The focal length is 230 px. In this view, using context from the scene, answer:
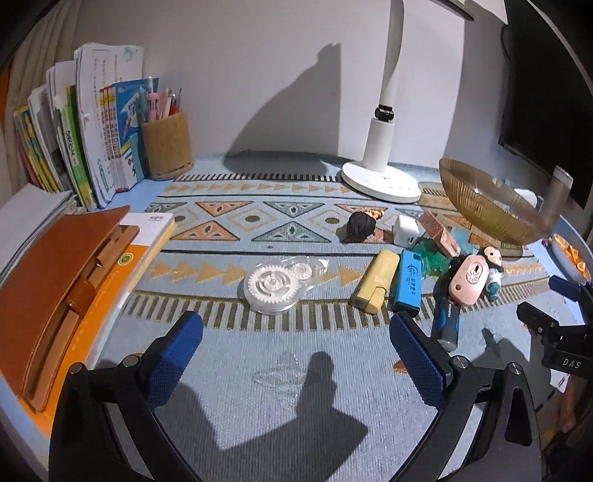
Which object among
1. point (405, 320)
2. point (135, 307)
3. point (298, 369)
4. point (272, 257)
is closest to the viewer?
point (405, 320)

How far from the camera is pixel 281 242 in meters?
0.243

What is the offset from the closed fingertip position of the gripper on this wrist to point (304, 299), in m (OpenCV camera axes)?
(0.009, 0.008, 0.056)

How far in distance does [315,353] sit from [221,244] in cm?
14.9

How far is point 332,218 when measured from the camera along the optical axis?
0.287 metres

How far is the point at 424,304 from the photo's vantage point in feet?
0.605

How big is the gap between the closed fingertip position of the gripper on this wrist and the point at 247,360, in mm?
54

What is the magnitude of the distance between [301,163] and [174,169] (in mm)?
249

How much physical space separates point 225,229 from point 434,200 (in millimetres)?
367

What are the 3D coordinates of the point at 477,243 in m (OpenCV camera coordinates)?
(0.284, -0.006, 0.270)

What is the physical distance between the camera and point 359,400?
0.120 m

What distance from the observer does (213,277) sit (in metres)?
0.198

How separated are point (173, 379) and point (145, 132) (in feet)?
1.357

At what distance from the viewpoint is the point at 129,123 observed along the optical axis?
0.940ft

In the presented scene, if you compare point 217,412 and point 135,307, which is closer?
point 217,412

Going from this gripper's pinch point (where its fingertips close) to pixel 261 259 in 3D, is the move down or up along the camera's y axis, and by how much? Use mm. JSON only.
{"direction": "up", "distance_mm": 23}

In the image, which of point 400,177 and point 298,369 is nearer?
point 298,369

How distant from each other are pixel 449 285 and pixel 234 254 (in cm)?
22.0

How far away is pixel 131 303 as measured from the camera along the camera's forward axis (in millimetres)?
163

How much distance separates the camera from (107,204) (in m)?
0.303

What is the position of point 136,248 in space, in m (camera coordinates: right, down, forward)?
(-0.162, 0.001, 0.195)

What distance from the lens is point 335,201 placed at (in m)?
0.323

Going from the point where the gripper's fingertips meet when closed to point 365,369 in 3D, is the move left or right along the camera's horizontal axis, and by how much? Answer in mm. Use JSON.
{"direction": "right", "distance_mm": 50}

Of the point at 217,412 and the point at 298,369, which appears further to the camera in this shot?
the point at 298,369

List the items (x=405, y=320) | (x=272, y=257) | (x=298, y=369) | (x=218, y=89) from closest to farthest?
(x=405, y=320)
(x=298, y=369)
(x=272, y=257)
(x=218, y=89)

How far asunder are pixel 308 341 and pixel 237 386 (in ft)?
0.199

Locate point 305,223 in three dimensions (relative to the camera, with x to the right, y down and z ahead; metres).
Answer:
(0.014, -0.029, 0.275)
